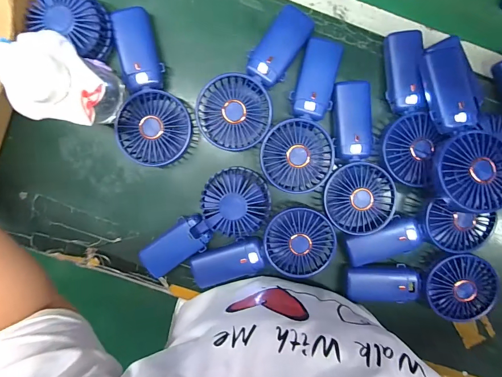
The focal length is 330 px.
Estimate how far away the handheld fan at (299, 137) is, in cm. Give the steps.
Edge pixels: (310, 38), (293, 193)
Real span ≈ 19.1 cm
Apparent span = sqrt((310 - 293)^2 + (193 - 38)^2) = 156 px
Depth = focal length * real span / apparent span = 330 * 19.1 / 156 = 40.4 cm
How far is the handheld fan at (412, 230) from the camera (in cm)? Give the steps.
Edge pixels: (346, 239), (497, 220)
Real span ≈ 19.2 cm
Apparent span = sqrt((497 - 346)^2 + (239 - 220)^2) = 152 px
Depth = focal length * real span / apparent span = 330 * 19.2 / 152 = 41.7 cm
